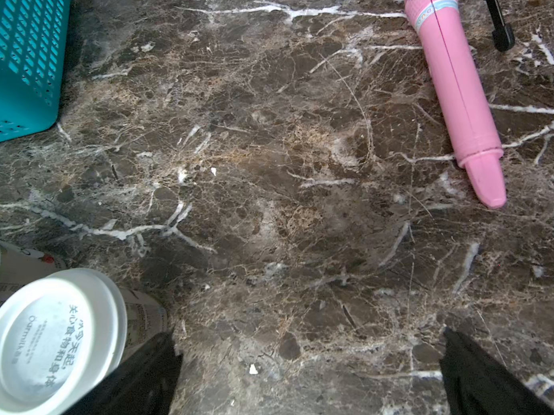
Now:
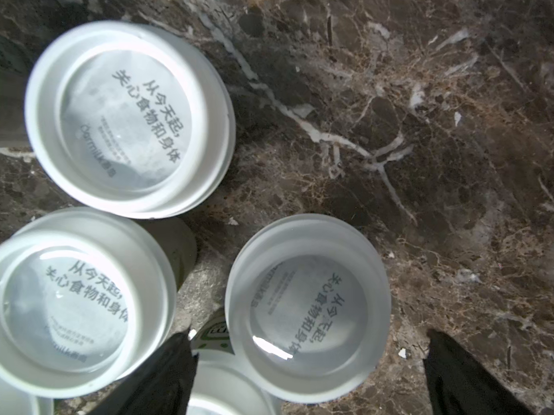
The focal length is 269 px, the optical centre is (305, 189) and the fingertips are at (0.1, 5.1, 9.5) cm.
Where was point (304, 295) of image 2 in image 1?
[56, 334]
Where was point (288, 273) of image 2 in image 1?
[41, 324]
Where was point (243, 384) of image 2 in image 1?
out of view
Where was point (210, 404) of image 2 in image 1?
out of view
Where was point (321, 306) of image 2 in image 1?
[71, 336]
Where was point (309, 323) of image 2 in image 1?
[61, 354]
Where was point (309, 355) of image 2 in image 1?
[62, 380]
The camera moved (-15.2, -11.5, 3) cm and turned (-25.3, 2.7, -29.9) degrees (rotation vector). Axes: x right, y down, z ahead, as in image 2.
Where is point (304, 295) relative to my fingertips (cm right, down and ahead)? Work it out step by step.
Match in image 1: (56, 334)
Lens distortion: small
With the camera's turn undone = (56, 334) rotated by (25.3, -2.7, 29.9) degrees = (29, 68)
Parallax in x = 29 - 304 = -275 px
Pixels from centre = 29 - 305 = -276 px
Depth = (focal length * move right - pixels from centre * move ahead) / parallax = (269 * (-15.2) - (-276) * 3) / (-275) = (-4088.8 - (-828)) / (-275) = -3260.8 / (-275) = 11.9 cm
Right of the camera ~ -0.1 cm
Down from the camera ~ 4.4 cm
From the fingertips = (right, down, depth) - fingertips = (-0.1, 4.4, 11.9) - (0.1, 5.1, 9.5) = (-0.2, -0.7, 2.4) cm
Would closing now pinch that exact spot? no
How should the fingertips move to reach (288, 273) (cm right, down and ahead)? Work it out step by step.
Match in image 1: (41, 324)
Lens distortion: small
With the camera's turn undone = (41, 324) rotated by (25.3, -2.7, 29.9) degrees = (14, 50)
Parallax in x = 14 - 288 = -274 px
Pixels from centre = 14 - 305 = -291 px
Depth = (focal length * move right - pixels from centre * move ahead) / parallax = (269 * (-15.2) - (-291) * 3) / (-274) = (-4088.8 - (-873)) / (-274) = -3215.8 / (-274) = 11.7 cm
Right of the camera ~ -0.8 cm
Down from the camera ~ 3.4 cm
From the fingertips = (right, down, depth) - fingertips = (-0.8, 3.4, 11.7) - (0.1, 5.1, 9.5) = (-0.9, -1.7, 2.2) cm
Would closing now pinch that exact spot? no
